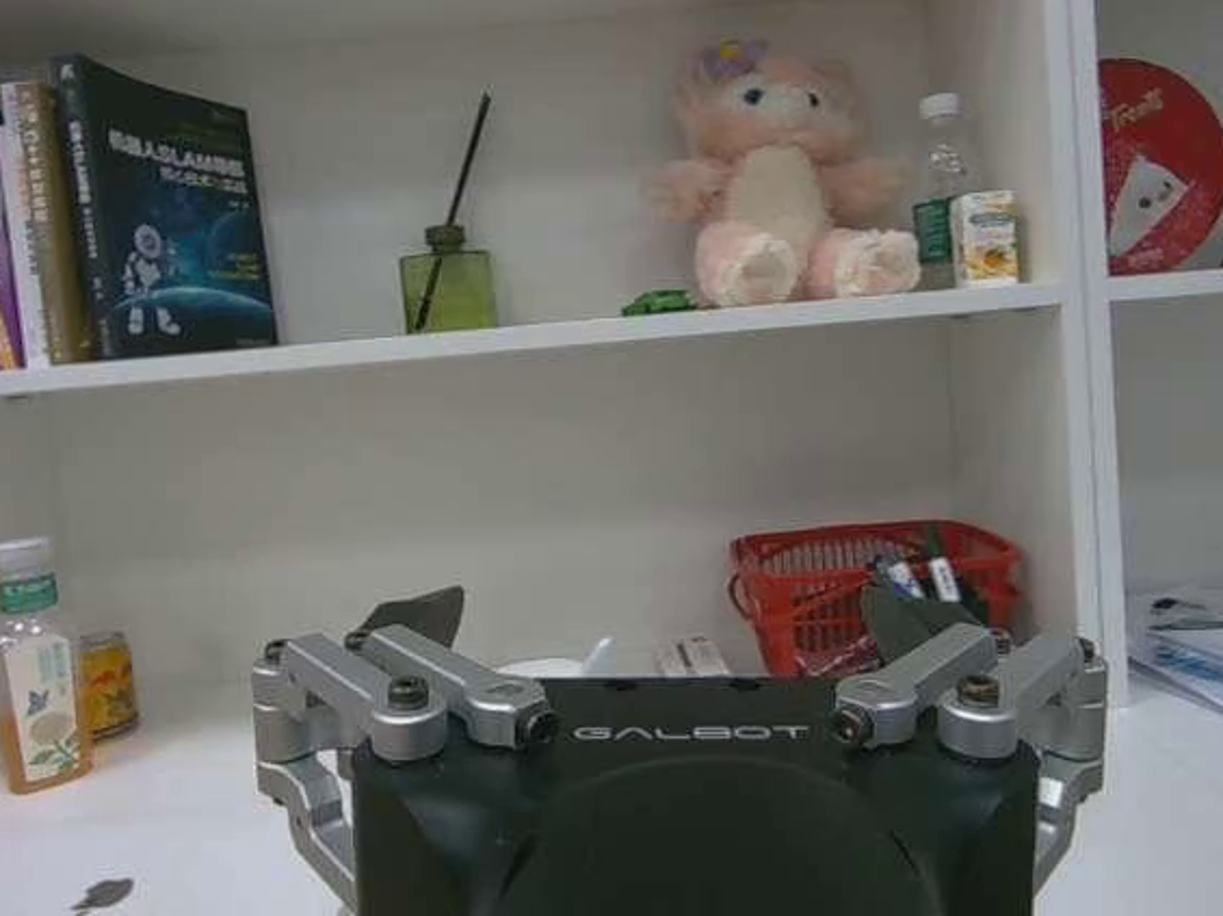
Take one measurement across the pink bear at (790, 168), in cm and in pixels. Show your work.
True size ≈ 21.4 cm
Opposite edges: (657, 180), (884, 161)
Size in the image = √((884 − 657)² + (180 − 161)²) = 228 px
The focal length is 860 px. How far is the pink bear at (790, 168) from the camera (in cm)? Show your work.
Depth = focal length × true size / size in the image = 860 × 21.4 / 228 = 80.7 cm
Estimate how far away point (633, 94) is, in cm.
87.7
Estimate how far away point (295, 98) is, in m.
0.88
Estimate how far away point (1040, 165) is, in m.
0.68
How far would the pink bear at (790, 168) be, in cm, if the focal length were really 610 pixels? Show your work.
Depth = focal length × true size / size in the image = 610 × 21.4 / 228 = 57.3 cm
